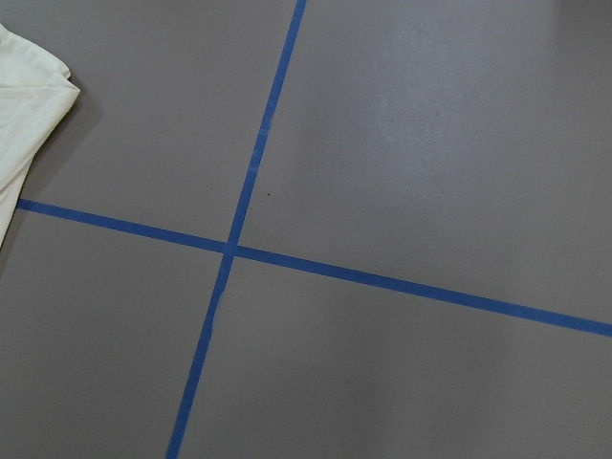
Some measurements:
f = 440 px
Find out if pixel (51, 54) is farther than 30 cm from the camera Yes
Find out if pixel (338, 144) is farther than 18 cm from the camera Yes
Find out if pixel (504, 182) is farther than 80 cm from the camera No
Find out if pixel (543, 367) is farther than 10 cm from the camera Yes
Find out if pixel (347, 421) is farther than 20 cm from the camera Yes
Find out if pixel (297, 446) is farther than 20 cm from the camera Yes
